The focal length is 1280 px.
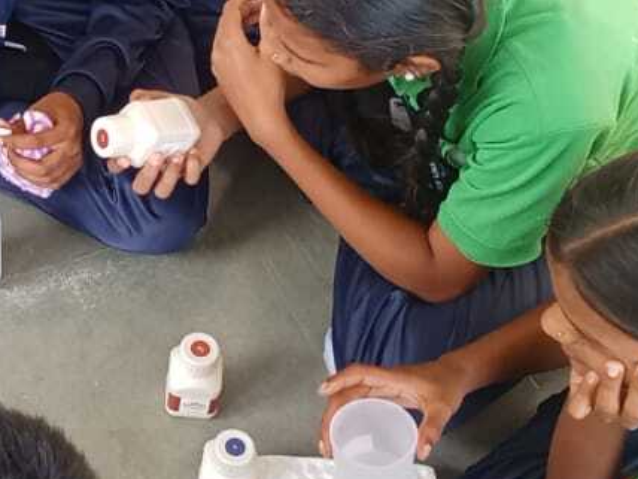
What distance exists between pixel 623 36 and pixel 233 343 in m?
0.70

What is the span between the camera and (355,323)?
1804mm

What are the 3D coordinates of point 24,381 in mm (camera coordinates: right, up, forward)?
(-409, -200, 1763)

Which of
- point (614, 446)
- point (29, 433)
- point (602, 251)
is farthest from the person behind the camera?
point (614, 446)

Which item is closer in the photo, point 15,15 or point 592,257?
point 592,257

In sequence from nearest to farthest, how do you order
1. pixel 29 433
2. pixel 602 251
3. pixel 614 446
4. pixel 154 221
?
1. pixel 29 433
2. pixel 602 251
3. pixel 614 446
4. pixel 154 221

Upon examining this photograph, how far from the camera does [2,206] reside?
1.92m

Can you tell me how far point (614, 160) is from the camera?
4.31 ft

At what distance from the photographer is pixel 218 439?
5.40ft

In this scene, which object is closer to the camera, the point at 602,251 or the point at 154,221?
the point at 602,251

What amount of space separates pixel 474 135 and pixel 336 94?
0.41 m

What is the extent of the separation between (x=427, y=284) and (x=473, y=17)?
0.42 m

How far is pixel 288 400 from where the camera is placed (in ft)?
6.02

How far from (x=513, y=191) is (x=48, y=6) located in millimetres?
800

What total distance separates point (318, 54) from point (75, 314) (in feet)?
2.00

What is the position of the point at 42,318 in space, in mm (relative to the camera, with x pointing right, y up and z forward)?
(-397, -116, 1824)

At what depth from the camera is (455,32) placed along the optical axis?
143 centimetres

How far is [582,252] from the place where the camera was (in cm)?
127

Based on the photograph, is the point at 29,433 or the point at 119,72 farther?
the point at 119,72

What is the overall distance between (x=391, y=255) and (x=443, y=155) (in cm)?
15

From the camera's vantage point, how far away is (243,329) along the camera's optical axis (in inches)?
74.5

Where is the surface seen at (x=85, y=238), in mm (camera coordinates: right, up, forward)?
(-352, 1, 1922)

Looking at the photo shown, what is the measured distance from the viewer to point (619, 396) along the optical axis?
4.49 ft
